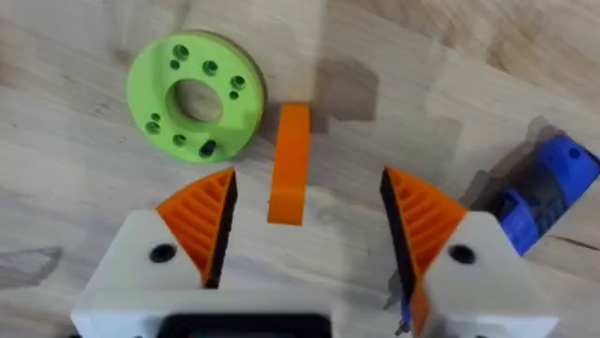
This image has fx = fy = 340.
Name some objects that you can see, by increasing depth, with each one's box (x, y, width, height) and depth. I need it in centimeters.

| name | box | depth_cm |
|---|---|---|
| orange plastic block | [267, 103, 42, 122] | 19.0 |
| green plastic disc | [128, 32, 137, 130] | 21.0 |
| blue tool | [484, 134, 116, 121] | 23.4 |

